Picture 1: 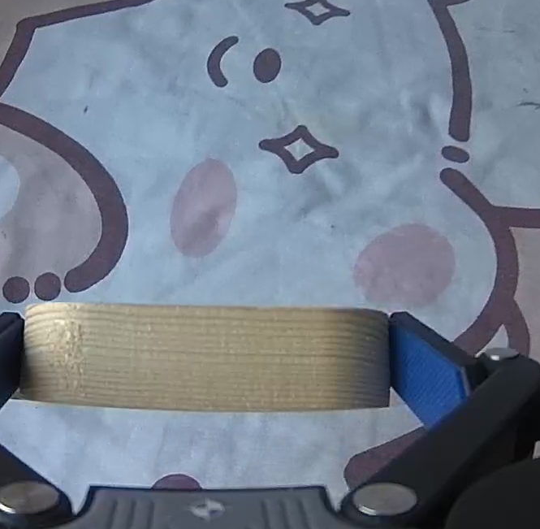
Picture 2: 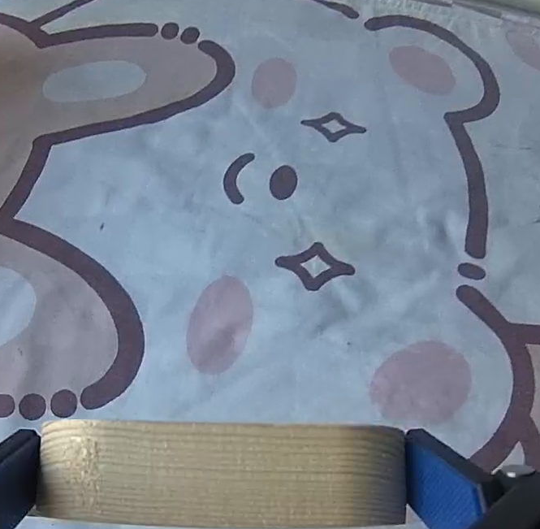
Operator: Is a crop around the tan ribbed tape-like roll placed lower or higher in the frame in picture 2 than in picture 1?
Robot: Lower
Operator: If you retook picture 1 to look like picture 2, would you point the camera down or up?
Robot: Up
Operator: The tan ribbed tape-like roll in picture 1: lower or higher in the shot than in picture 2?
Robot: Higher
